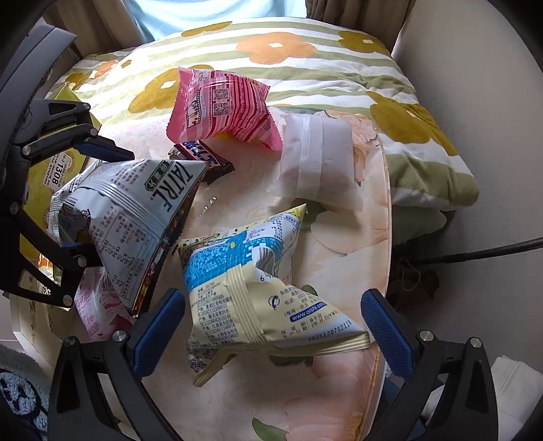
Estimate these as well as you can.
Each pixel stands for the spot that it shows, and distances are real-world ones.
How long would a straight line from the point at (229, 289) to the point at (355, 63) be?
77.0 centimetres

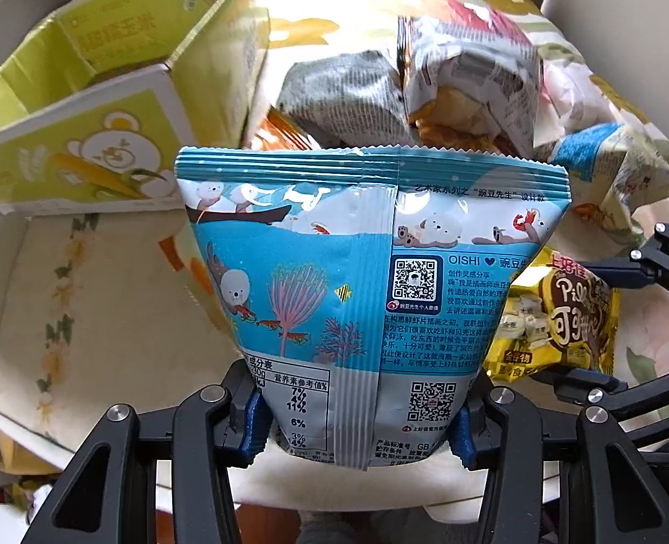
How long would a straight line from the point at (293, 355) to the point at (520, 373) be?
12.0 centimetres

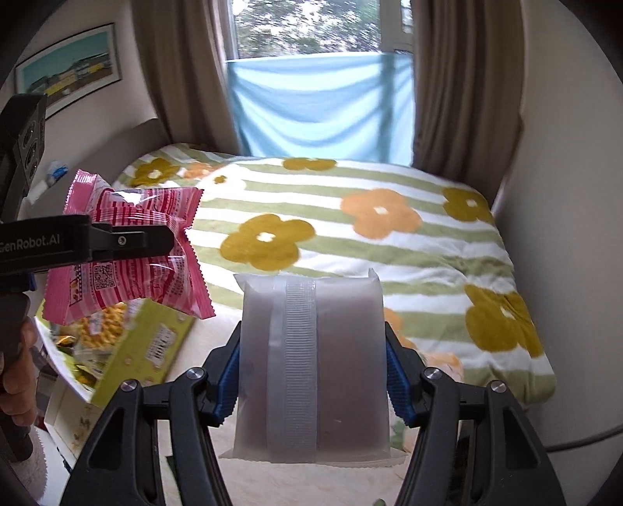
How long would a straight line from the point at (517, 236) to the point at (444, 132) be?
58.4 centimetres

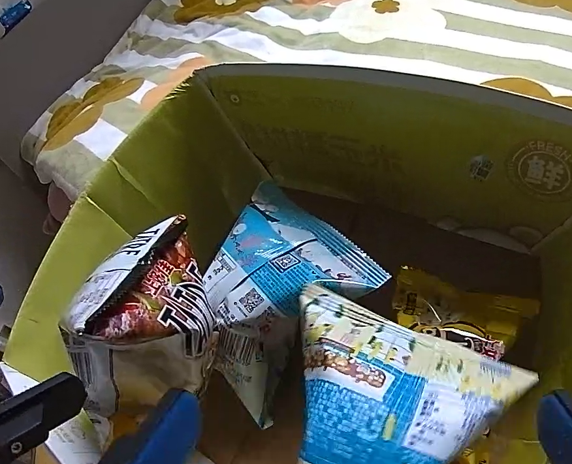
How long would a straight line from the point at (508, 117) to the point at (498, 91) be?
1.5 centimetres

